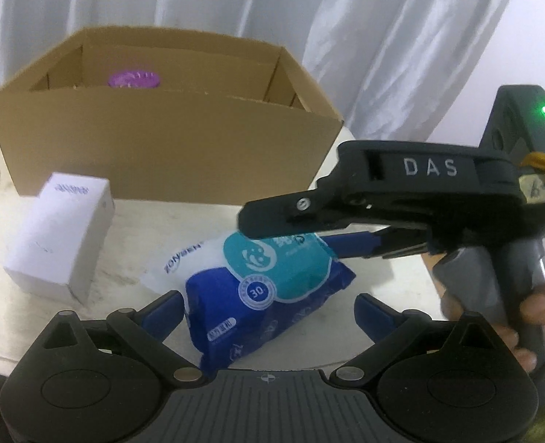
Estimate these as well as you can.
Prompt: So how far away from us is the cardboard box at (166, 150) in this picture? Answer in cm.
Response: About 24.1 centimetres.

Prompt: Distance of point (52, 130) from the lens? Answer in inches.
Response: About 7.2 inches.

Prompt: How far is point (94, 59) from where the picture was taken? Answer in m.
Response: About 0.287 metres.

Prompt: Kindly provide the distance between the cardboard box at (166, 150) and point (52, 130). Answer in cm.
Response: About 11.7 centimetres.

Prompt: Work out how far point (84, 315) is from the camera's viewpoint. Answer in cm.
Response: About 18.8 centimetres.

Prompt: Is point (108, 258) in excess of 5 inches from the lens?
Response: Yes.

